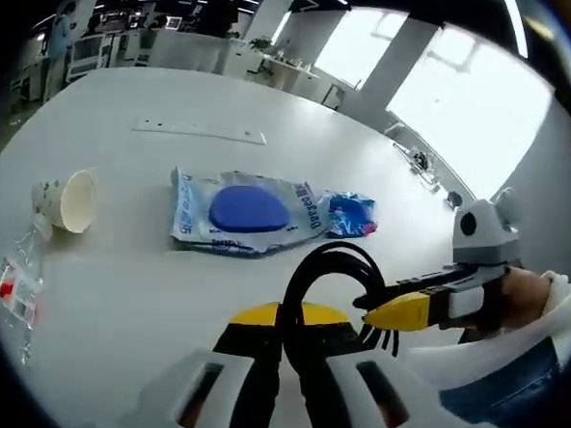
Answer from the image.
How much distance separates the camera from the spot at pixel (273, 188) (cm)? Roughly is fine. around 31 cm
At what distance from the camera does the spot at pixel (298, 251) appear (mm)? around 270 mm
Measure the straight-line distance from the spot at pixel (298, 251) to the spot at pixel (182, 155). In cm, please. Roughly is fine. around 24 cm
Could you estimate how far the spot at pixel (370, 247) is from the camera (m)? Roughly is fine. around 0.34 m
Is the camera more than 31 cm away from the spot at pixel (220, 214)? no
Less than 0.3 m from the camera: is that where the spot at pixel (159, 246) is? yes
